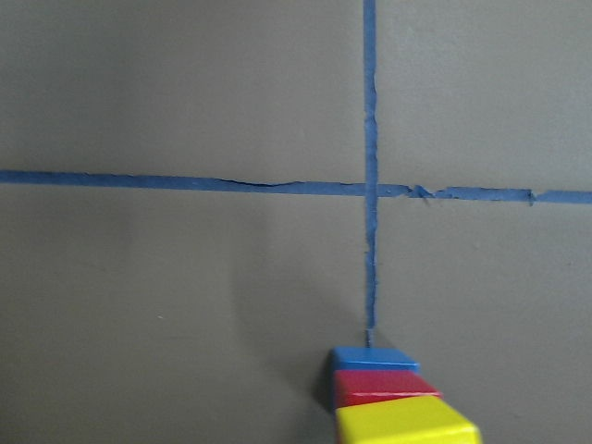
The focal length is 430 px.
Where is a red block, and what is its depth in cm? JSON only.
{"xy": [358, 388], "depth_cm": 23.4}
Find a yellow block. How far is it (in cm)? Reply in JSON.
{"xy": [424, 420], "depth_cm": 19.7}
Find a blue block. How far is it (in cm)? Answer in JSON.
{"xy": [348, 358], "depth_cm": 27.8}
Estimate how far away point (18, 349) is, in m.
0.311
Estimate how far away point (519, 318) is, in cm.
32.7
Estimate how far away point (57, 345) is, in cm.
31.2
